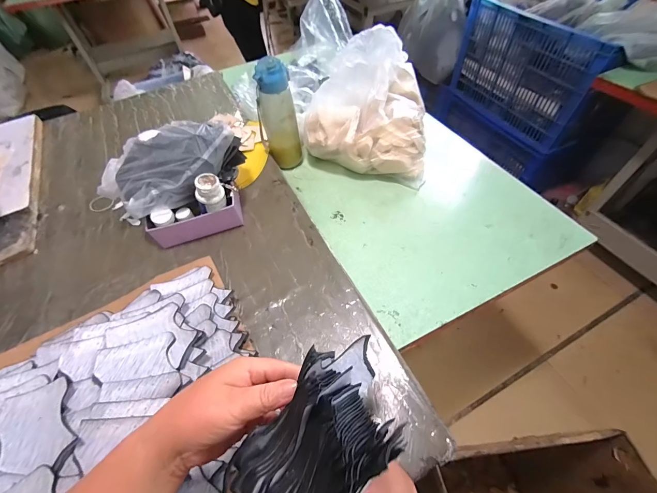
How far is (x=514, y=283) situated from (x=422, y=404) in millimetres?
292

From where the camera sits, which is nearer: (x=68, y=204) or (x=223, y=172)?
(x=223, y=172)

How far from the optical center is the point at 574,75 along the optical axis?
1012mm

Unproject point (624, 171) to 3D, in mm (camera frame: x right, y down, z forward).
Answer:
(1062, -268, 1057)

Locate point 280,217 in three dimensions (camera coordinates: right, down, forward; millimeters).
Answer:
(-96, -58, 593)

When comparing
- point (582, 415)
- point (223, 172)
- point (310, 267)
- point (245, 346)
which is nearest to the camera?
point (245, 346)

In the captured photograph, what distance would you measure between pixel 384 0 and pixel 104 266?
188.6cm

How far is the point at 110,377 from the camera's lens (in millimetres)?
394

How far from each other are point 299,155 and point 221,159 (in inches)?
9.27

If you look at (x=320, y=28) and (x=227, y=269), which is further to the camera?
(x=320, y=28)

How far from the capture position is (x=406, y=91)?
0.752 m

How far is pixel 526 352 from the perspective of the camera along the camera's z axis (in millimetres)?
1207

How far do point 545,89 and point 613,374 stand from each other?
3.620ft

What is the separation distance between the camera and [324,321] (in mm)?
463

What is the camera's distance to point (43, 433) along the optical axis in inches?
14.16

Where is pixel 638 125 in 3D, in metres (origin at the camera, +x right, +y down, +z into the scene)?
(1.240, -0.483, 1.179)

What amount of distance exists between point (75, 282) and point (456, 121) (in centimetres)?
171.3

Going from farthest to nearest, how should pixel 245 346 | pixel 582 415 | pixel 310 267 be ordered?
pixel 582 415 → pixel 310 267 → pixel 245 346

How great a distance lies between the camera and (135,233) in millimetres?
621

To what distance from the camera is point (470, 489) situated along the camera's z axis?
822mm

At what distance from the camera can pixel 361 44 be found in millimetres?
625

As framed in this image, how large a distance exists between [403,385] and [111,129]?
1.002 metres

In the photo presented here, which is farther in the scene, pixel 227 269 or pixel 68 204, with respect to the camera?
pixel 68 204
